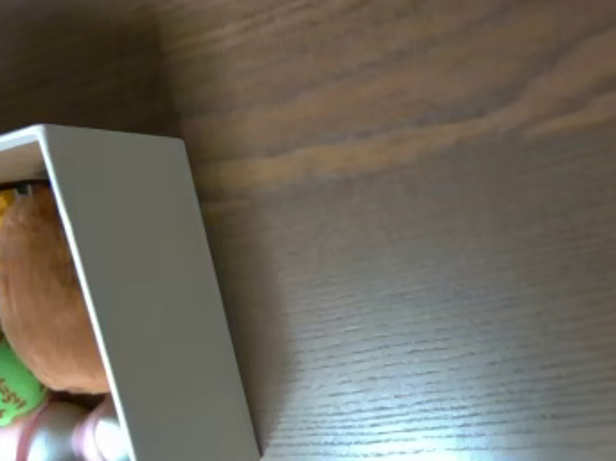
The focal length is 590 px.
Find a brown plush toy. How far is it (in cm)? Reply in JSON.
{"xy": [45, 327], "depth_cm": 25.5}
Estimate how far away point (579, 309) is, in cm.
27.4
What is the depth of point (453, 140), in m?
0.273
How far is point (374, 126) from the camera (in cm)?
28.2
